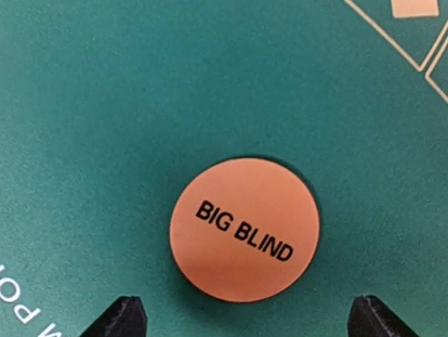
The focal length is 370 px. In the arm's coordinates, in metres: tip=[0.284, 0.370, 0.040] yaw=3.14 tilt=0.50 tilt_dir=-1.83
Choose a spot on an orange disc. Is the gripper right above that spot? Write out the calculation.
Orange disc: pixel (247, 218)
Where the gripper would land: (237, 289)
Gap right in the image ≈ 0.004 m
Gap up in the image ≈ 0.026 m
Image right, in the arm's axes = (cos(yaw), sin(yaw)) = (cos(3.14), sin(3.14)) = (-1.000, 0.002)
Image up, in the arm's axes = (-sin(yaw), cos(yaw)) = (-0.002, -1.000)
Move = gap right × image right + gap up × image up = 0.004 × (-1.000, 0.002) + 0.026 × (-0.002, -1.000) = (-0.004, -0.026) m
New position = tip + move = (0.284, 0.370) + (-0.004, -0.026) = (0.280, 0.344) m
Length of the move = √((-0.004)² + (-0.026)²) = 0.026 m
Lined up (within 0.02 m)? 0.026 ≥ 0.02, so no
